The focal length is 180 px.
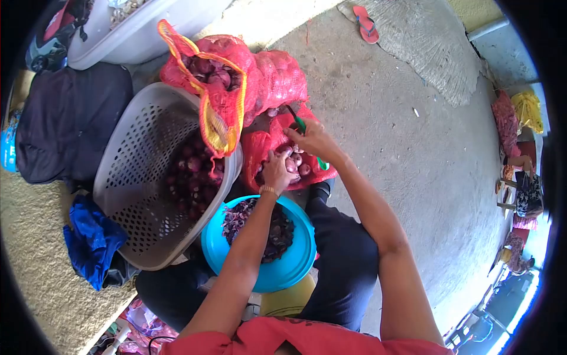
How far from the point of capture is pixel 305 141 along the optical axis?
1.174ft

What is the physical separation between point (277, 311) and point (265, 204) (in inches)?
14.62

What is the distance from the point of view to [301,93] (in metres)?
0.63

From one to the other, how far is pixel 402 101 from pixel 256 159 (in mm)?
777

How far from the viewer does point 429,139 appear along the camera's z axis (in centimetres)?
71.9

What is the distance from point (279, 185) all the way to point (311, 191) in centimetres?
26.3

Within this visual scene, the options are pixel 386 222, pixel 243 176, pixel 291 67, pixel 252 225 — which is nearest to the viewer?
pixel 386 222

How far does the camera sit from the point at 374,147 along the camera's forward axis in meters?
0.72

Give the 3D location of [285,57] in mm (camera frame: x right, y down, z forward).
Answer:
(30, -399, 510)

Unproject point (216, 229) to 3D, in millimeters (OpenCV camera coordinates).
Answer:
(-221, 190, 632)

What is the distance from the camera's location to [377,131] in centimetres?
71.0

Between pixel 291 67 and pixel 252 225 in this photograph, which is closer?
pixel 252 225

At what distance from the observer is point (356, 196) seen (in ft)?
1.02

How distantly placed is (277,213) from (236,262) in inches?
16.46

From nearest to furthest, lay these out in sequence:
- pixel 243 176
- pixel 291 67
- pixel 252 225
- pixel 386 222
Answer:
pixel 386 222
pixel 252 225
pixel 291 67
pixel 243 176

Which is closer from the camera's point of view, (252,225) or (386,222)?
(386,222)

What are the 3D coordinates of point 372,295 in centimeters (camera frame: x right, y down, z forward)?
(17.8, 21.6, 25.2)

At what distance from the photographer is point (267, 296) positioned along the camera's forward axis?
62.9 cm

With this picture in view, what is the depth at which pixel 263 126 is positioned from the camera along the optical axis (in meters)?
0.69

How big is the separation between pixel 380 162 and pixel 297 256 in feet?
1.76

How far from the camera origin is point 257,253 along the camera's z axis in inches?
13.93

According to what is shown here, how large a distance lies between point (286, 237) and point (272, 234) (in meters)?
0.06

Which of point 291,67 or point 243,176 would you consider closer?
point 291,67
